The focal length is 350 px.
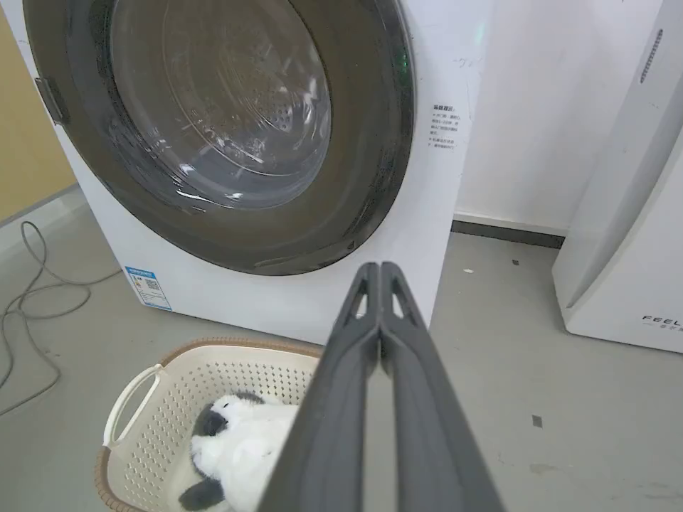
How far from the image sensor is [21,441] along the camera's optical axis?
597mm

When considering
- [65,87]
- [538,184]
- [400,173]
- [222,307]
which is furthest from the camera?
[538,184]

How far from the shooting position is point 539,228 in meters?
0.921

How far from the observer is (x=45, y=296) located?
2.860 ft

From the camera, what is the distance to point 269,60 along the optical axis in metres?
0.422

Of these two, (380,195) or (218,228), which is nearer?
(380,195)

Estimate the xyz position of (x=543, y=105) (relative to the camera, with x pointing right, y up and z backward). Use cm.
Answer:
(46.1, 34.4, -75.2)

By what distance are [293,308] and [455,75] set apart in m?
0.451

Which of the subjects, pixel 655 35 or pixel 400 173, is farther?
pixel 655 35

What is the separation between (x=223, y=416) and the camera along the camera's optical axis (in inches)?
20.17

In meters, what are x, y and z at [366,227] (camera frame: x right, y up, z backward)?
(0.031, 0.036, -0.427)

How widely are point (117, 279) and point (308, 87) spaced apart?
0.748m

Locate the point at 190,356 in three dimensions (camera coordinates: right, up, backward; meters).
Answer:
(-0.227, -0.152, -0.551)

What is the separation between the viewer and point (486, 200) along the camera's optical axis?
0.925 meters

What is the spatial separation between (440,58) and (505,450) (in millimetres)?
580

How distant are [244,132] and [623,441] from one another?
783 millimetres

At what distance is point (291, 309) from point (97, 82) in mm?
427

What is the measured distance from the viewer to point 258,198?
1.734ft

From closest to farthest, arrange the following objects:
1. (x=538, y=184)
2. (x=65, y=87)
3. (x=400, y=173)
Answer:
(x=400, y=173)
(x=65, y=87)
(x=538, y=184)

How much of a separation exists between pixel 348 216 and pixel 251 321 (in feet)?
1.214

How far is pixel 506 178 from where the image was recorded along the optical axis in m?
0.874

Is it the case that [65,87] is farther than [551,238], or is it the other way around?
[551,238]

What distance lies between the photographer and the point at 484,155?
858 mm
